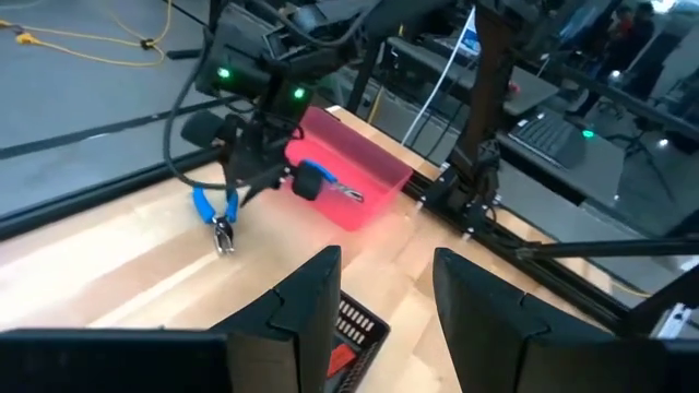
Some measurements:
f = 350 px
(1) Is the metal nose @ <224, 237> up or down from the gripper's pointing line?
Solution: Down.
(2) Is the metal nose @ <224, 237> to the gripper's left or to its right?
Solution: Left.
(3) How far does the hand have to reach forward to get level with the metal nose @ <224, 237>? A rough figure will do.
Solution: 34cm.
